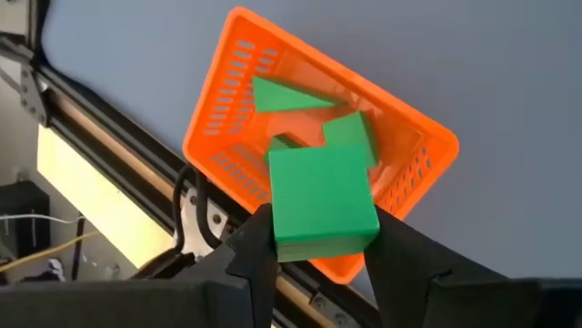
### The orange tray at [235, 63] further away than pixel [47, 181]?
nope

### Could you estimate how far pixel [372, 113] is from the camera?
211 millimeters

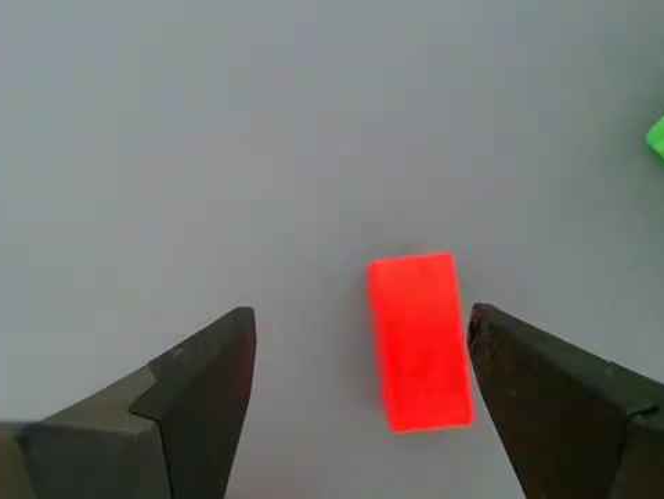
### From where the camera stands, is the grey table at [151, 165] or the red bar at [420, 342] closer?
the red bar

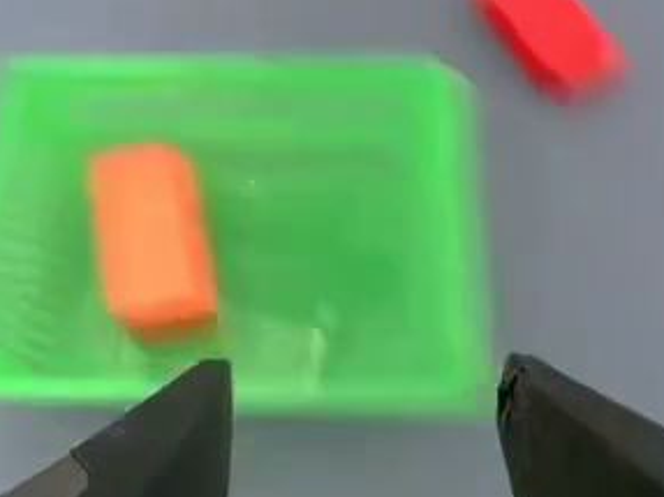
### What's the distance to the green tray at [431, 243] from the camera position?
245 millimeters

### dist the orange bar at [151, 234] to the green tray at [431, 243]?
91 millimeters

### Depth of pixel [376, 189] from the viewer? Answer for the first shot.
222 millimeters

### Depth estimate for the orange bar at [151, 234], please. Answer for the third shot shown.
243 millimeters

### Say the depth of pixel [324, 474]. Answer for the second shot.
183 millimeters

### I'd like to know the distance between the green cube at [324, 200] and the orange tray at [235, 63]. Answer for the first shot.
148 millimeters

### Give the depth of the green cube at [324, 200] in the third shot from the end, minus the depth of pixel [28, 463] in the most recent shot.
-155 millimeters

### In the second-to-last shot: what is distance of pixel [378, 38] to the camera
210 millimeters

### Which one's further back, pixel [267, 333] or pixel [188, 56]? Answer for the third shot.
pixel [188, 56]

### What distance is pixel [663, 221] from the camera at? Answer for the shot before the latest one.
201 millimeters

